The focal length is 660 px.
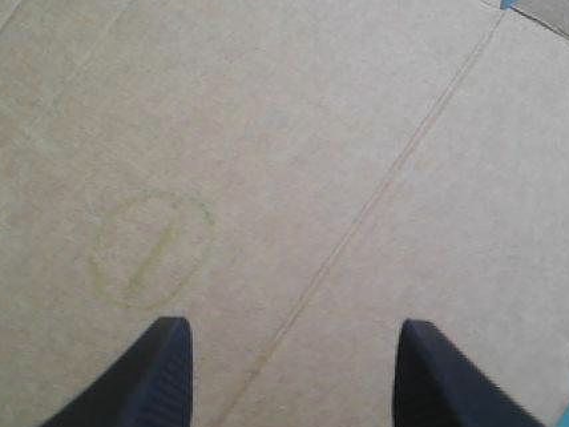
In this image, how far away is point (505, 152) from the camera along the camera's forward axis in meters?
0.284

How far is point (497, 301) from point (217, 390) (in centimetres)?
11.8

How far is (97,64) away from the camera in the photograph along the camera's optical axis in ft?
1.001

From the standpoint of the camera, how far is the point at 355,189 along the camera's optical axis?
28.3cm

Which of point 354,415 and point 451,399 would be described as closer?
point 451,399

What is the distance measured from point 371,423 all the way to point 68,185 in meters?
0.163

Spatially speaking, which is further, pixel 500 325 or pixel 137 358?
pixel 500 325

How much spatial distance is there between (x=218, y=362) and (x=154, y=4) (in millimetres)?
171

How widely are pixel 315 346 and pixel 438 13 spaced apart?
16.3cm

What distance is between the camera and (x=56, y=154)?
29.5 cm

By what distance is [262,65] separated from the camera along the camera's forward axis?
302 millimetres

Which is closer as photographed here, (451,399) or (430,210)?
(451,399)

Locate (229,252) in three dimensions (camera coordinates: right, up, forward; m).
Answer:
(-0.023, -0.016, 0.278)

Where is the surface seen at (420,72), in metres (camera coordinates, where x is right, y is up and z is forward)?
(0.062, 0.064, 0.297)

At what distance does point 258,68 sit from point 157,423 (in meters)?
0.227

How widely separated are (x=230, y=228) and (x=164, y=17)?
110 millimetres

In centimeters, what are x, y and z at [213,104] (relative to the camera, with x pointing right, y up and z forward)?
(-3.2, 5.0, 29.7)

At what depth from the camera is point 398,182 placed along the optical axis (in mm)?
283

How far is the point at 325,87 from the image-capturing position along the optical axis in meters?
0.297

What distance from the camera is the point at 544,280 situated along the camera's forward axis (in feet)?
0.880

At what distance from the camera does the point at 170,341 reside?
106 millimetres
